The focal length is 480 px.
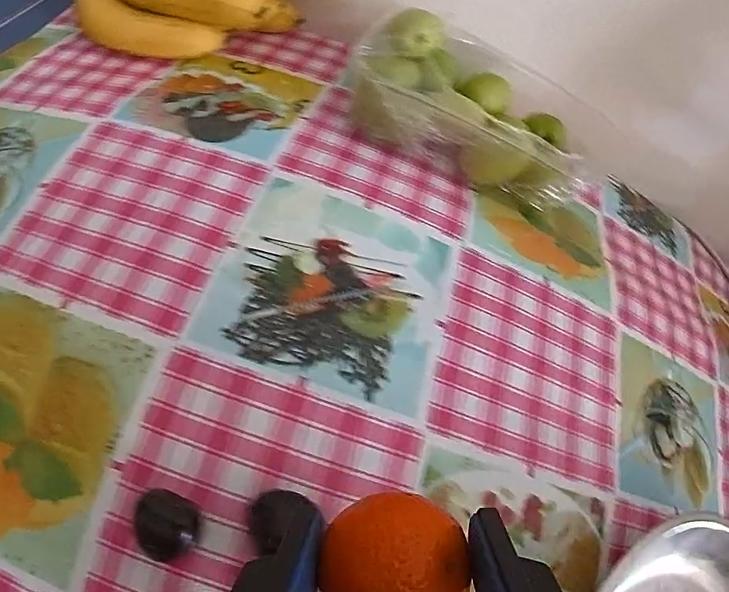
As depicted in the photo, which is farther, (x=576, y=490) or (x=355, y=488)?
(x=576, y=490)

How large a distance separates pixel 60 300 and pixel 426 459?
196mm

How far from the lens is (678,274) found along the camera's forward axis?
0.38 metres

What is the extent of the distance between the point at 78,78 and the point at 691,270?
56.1 centimetres

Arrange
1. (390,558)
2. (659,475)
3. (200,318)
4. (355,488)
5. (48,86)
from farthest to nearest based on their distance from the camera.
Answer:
(48,86) > (659,475) > (200,318) > (355,488) > (390,558)

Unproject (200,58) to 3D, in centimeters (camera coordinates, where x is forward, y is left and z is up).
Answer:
(34.1, 13.2, 19.9)

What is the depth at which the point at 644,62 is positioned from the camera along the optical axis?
0.34m

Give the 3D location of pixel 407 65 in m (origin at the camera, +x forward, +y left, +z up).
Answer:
(0.338, -0.029, 0.179)

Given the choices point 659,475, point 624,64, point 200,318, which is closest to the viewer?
point 200,318

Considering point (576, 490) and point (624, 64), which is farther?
point (624, 64)

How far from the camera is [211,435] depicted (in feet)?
0.63

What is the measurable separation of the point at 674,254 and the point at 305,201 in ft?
1.16

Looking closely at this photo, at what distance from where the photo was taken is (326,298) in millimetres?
246

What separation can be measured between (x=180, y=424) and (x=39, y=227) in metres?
0.14

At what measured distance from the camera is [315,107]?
337 mm

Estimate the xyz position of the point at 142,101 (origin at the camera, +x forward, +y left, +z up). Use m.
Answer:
(0.291, 0.153, 0.142)

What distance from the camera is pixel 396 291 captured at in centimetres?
26.2

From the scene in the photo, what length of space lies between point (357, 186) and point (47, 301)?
0.620 feet

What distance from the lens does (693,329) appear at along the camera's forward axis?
33.7cm

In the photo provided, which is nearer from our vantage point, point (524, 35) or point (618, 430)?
point (618, 430)

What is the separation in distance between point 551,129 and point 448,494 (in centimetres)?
29.7

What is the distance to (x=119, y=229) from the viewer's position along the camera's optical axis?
23.3cm

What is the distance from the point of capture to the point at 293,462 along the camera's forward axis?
0.20 meters
